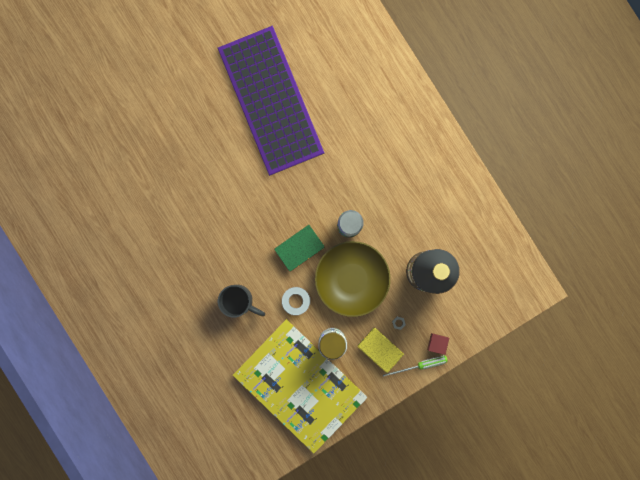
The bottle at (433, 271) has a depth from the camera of 2.07 meters.
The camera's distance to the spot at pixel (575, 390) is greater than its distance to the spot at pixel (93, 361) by 0.92 meters.
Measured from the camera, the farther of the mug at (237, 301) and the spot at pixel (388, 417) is the spot at pixel (388, 417).
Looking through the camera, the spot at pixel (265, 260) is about 2.39 meters away.
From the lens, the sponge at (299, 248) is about 2.36 meters away.
